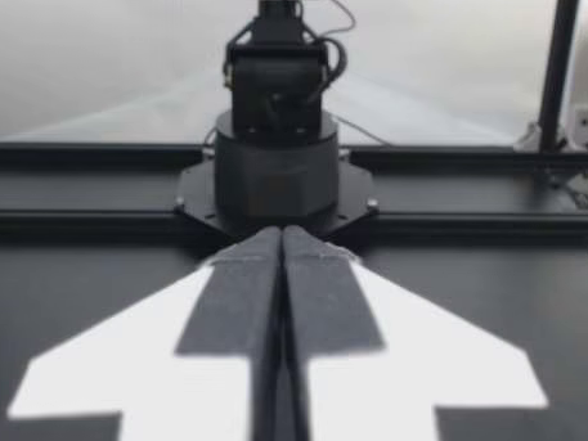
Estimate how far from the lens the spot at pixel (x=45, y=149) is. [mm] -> 961
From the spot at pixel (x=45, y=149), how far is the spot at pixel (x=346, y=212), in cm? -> 38.6
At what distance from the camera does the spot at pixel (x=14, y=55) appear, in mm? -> 1027
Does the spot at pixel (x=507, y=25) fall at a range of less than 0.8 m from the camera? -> No
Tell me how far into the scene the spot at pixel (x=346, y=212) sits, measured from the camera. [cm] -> 80.0
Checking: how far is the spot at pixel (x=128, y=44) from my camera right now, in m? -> 1.025
